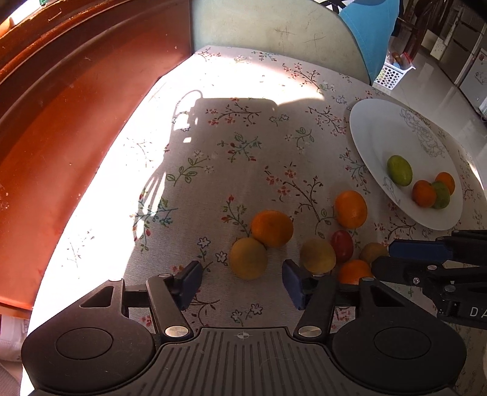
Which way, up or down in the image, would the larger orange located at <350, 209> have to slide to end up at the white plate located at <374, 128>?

up

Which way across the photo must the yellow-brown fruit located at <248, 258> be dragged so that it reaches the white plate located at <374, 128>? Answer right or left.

right

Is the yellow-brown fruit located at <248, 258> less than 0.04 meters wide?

yes

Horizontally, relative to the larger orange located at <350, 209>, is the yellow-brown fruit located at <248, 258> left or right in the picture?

left

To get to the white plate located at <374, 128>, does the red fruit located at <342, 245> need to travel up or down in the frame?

up

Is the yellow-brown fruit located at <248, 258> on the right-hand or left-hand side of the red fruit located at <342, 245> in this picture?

left

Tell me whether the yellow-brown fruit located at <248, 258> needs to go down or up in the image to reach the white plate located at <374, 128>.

up

